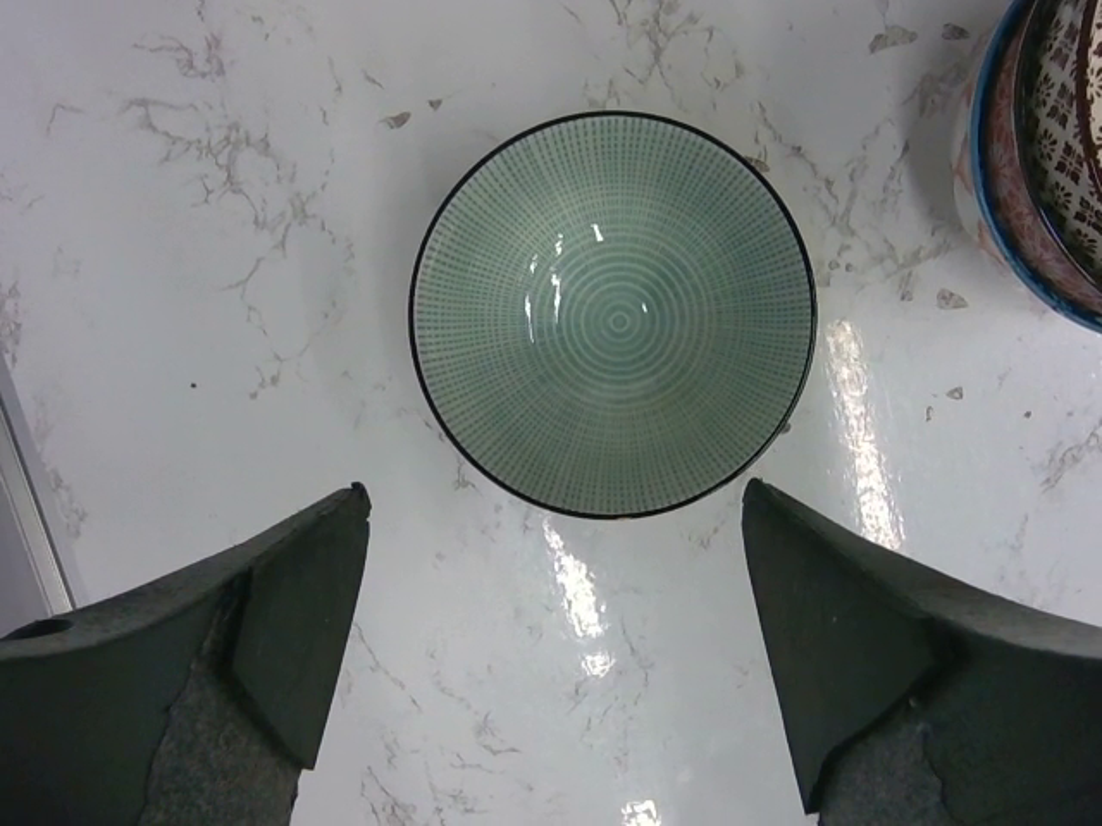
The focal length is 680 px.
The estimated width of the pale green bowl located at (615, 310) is 11 cm.
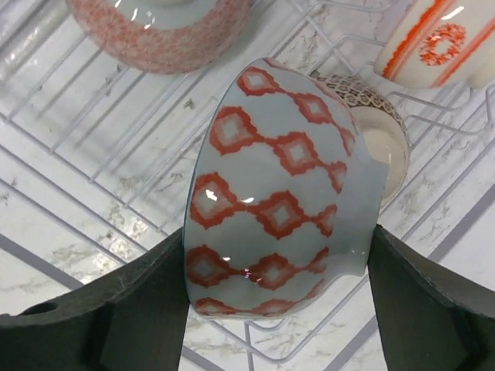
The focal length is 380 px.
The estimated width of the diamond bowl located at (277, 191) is 7 cm.
